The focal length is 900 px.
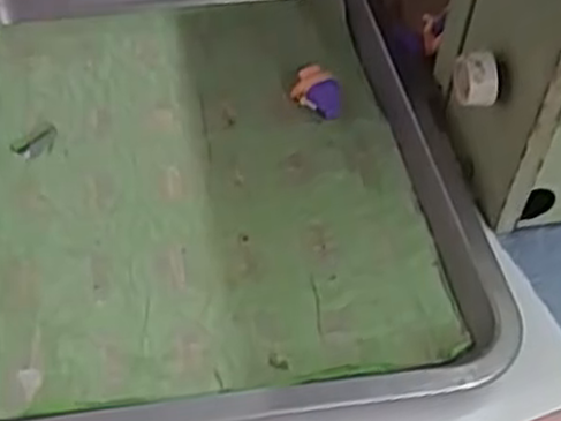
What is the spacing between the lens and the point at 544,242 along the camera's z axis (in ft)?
1.567

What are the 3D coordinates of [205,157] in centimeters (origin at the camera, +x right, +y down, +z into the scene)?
(-4.3, -3.1, 51.5)

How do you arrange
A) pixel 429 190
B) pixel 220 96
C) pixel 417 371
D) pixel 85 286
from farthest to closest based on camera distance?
1. pixel 220 96
2. pixel 429 190
3. pixel 85 286
4. pixel 417 371

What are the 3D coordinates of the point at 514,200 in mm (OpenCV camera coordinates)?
(115, -5, 458)

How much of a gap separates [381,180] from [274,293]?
0.330 ft

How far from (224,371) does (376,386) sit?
0.069 meters

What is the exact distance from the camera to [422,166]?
19.51 inches

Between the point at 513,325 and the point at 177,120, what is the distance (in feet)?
0.747

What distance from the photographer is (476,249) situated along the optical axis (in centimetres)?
46.2

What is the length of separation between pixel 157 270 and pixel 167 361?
0.054 meters

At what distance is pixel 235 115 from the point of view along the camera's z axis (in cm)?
52.8

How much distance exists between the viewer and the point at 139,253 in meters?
0.452

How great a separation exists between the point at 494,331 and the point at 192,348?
13.7cm

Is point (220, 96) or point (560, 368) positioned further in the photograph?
point (220, 96)

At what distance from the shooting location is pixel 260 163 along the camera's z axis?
19.81 inches

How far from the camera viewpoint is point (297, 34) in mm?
580

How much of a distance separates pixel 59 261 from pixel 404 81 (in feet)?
0.796

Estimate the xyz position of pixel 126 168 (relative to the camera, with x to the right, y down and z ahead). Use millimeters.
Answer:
(-86, -23, 493)

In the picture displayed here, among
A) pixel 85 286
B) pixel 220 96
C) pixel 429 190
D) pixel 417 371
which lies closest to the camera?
pixel 417 371

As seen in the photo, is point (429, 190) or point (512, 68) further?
point (429, 190)

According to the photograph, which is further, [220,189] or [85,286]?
[220,189]

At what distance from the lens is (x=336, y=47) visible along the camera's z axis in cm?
57.8

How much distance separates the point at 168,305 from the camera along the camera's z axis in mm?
431
